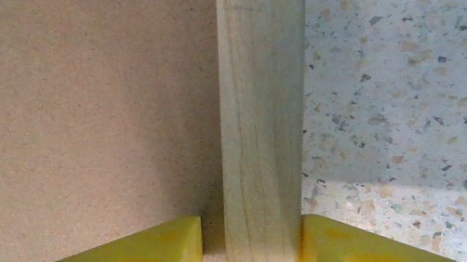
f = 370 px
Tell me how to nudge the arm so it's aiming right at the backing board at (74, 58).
left by 5.1cm, up by 3.6cm

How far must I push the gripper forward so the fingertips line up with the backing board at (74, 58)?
about 3.2cm

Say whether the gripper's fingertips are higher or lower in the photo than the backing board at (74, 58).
lower

